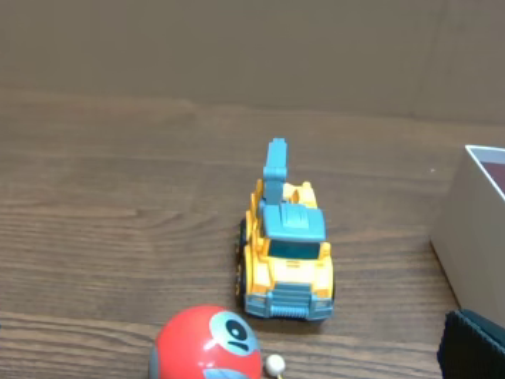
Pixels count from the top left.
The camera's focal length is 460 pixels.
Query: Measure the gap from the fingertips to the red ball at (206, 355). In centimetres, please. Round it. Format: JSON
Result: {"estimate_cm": 14}
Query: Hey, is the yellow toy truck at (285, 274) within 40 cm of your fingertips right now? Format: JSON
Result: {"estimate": true}
